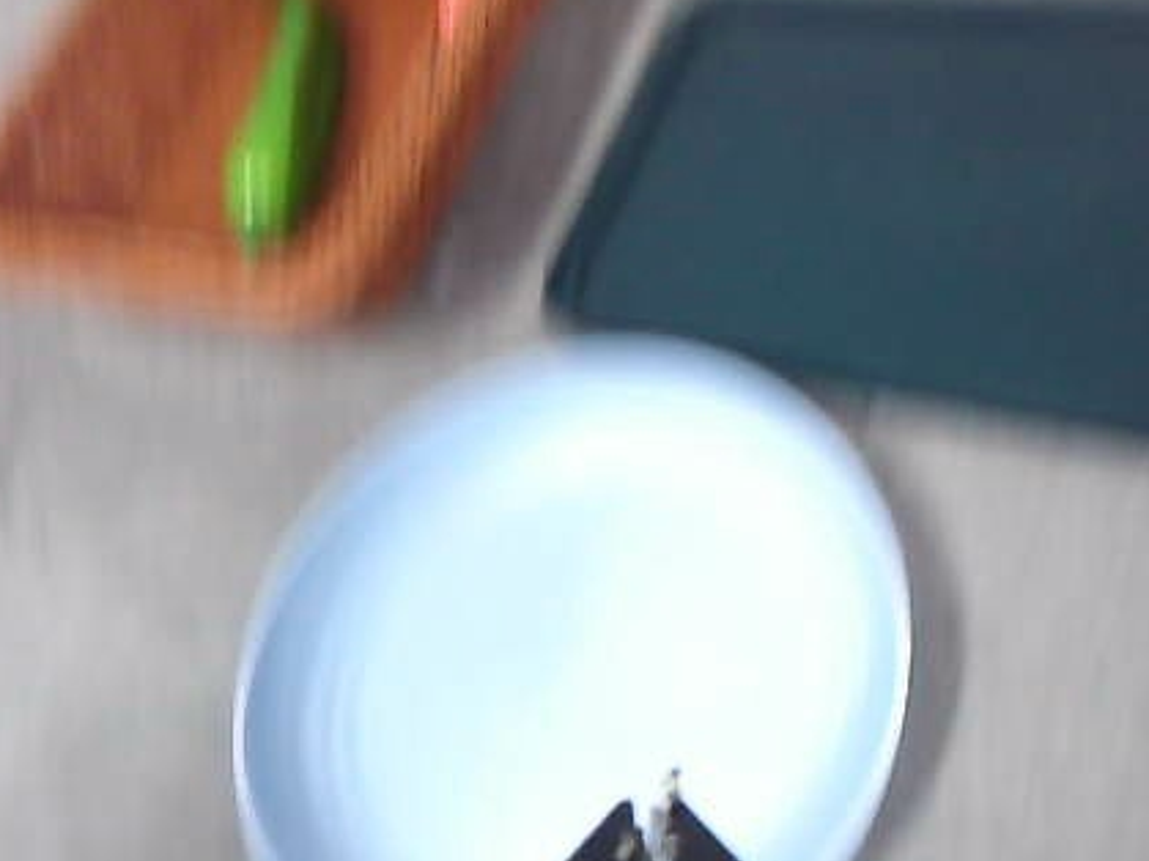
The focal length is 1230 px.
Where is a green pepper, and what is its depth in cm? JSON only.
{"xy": [278, 152], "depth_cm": 44.1}
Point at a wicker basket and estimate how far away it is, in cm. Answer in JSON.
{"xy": [89, 193], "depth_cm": 48.7}
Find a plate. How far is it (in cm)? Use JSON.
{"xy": [612, 571], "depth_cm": 37.4}
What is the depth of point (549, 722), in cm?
36.2
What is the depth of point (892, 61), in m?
0.41
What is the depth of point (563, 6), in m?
0.48
